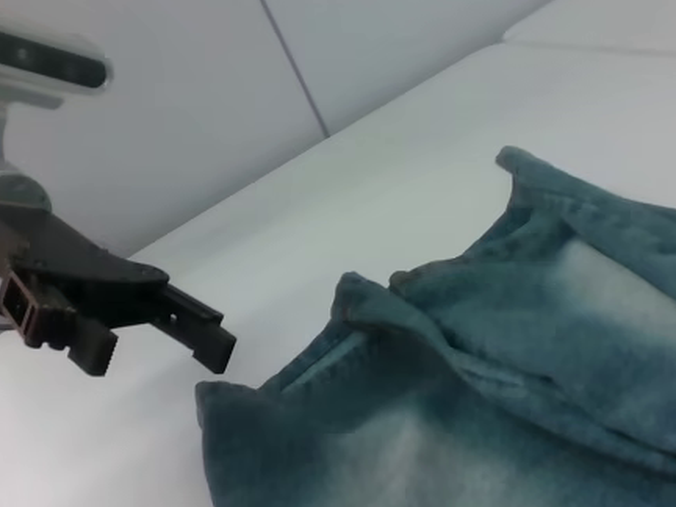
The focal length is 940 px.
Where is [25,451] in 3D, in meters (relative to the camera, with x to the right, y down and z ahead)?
(-0.210, 0.133, 0.643)

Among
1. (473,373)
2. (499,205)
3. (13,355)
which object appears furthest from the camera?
(13,355)

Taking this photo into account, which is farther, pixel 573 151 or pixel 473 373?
pixel 573 151

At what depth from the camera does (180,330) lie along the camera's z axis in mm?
501

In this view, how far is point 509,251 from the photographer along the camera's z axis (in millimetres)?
543

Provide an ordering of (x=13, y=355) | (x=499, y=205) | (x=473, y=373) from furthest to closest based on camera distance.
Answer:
(x=13, y=355) → (x=499, y=205) → (x=473, y=373)

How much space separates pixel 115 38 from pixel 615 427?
1.980ft

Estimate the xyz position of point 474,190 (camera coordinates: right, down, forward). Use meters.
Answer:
(0.098, -0.046, 0.681)

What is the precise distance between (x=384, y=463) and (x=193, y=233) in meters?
0.459

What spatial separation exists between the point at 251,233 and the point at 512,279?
1.090 feet

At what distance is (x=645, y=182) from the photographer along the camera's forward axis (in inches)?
22.88

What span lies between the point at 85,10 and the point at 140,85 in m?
0.082

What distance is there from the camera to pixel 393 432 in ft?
1.544

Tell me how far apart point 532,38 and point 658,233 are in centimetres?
47.3

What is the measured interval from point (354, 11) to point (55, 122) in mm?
304

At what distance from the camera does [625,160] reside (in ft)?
2.024

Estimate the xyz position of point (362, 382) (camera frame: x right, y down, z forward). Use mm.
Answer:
(13, 70, 518)

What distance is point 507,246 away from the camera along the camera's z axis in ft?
1.791

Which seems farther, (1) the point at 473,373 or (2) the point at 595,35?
(2) the point at 595,35

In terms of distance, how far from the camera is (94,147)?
86.2 cm

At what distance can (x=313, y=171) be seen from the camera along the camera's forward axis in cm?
87.3

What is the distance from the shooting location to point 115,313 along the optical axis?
489 millimetres

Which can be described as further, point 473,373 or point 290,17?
point 290,17
